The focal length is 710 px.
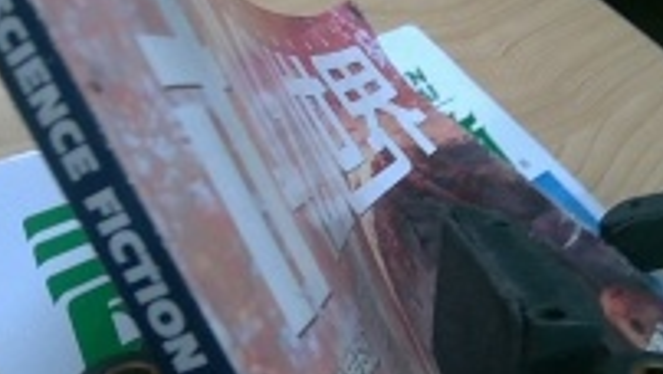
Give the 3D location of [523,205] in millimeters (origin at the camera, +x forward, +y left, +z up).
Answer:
(212, -55, -6)

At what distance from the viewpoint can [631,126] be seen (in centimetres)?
32.0

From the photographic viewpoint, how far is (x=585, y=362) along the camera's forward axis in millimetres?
77

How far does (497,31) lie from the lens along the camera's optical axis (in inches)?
13.04

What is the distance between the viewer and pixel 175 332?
0.202ft

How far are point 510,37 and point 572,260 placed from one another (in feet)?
0.505

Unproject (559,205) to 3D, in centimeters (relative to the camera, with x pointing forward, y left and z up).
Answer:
(23.2, -7.2, -0.6)

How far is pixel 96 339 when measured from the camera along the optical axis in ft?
0.476

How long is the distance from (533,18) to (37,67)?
326 millimetres

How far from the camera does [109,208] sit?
2.34 inches

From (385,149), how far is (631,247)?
0.076 metres

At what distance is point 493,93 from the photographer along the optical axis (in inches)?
11.66

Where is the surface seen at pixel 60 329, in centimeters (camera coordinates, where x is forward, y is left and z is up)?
(14.3, 5.7, -3.0)

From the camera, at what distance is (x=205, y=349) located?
0.063 m

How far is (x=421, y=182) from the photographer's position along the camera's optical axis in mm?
204
